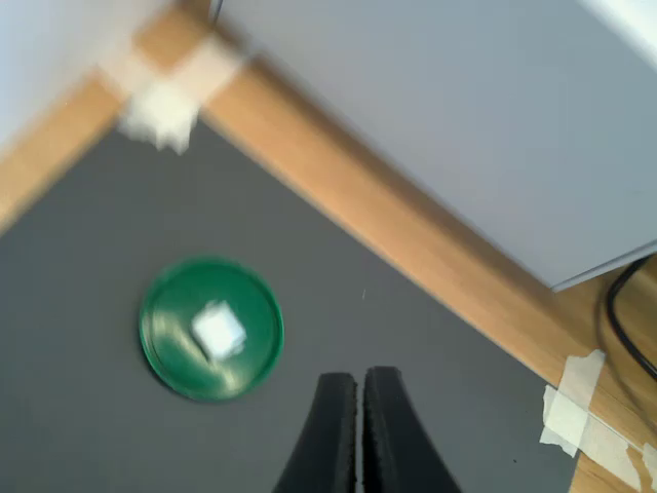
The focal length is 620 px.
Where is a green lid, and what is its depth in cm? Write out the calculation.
Position in the image: (195, 285)
Edges: (140, 328), (282, 328)
Size in the image = 282 − 140 = 142 px
Actual size ≈ 8.6 cm
Depth = focal length × actual size ÷ size in the image = 620 × 8.6 ÷ 142 = 37.5 cm
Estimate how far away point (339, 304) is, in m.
0.42
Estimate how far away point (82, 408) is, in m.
0.34
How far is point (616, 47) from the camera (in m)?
0.32
